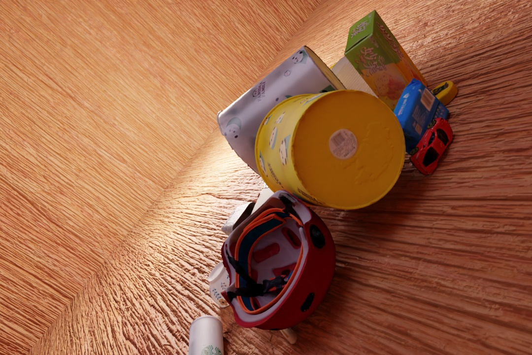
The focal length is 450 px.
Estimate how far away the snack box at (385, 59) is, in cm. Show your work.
Opposite edges: (352, 25), (401, 93)
True span ≈ 17.4 cm
Span in pixels = √((401 − 352)² + (93 − 25)²) = 84 px
Depth = focal length × true span / span in pixels = 450 × 17.4 / 84 = 93.2 cm
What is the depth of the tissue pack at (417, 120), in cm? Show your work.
Opposite edges: (405, 149), (448, 110)
True span ≈ 10.6 cm
Span in pixels = √((448 − 405)² + (149 − 110)²) = 58 px
Depth = focal length × true span / span in pixels = 450 × 10.6 / 58 = 82.2 cm
